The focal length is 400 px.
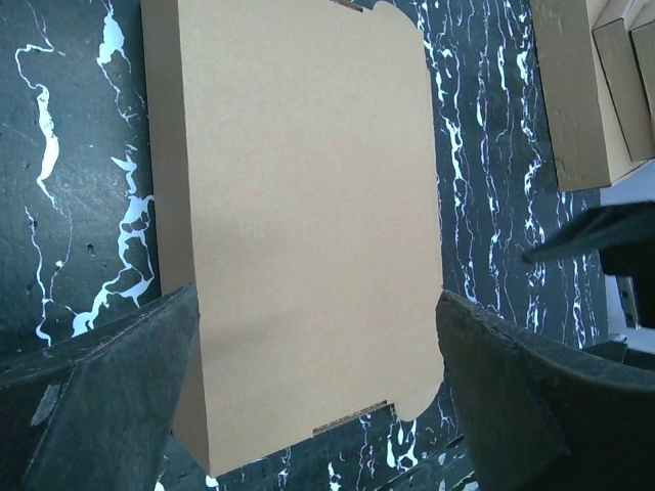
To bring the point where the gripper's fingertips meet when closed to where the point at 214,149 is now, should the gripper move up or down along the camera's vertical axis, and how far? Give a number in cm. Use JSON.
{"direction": "up", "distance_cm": 6.6}

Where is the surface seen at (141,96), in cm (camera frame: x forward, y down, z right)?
(23.3, -8.9, -10.5)

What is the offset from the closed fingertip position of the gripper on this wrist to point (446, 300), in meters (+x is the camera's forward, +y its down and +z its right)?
(-0.013, -0.001, 0.045)

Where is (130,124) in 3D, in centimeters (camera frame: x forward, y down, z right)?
(23.0, -7.1, -10.9)

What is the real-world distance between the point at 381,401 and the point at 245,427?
9.6cm

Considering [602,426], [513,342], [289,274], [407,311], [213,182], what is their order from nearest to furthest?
[602,426]
[513,342]
[213,182]
[289,274]
[407,311]

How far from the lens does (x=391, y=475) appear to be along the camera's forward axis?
35.3cm

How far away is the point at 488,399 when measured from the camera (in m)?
0.101

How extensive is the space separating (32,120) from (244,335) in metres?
0.153

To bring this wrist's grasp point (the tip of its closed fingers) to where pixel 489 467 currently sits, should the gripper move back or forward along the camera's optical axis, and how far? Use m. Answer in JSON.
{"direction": "back", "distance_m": 0.048}

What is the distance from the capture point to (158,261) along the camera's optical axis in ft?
0.777

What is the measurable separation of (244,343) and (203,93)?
123 millimetres

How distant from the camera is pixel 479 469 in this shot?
0.351 ft

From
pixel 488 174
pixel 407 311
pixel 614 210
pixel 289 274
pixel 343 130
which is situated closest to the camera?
pixel 289 274

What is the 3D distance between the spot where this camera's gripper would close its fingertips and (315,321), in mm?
82

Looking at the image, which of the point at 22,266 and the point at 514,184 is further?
the point at 514,184

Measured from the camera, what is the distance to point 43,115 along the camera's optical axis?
20.4 centimetres

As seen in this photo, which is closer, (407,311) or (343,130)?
(343,130)

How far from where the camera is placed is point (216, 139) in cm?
19.4

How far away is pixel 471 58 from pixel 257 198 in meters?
0.355

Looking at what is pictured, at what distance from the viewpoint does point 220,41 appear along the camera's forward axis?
0.196 m

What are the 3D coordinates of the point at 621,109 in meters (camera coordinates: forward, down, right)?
(0.525, -0.183, 0.400)

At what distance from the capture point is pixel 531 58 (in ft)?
1.706

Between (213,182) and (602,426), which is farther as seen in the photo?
(213,182)

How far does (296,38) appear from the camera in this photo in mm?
222

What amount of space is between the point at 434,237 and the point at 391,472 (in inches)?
8.48

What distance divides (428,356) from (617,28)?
47.4 cm
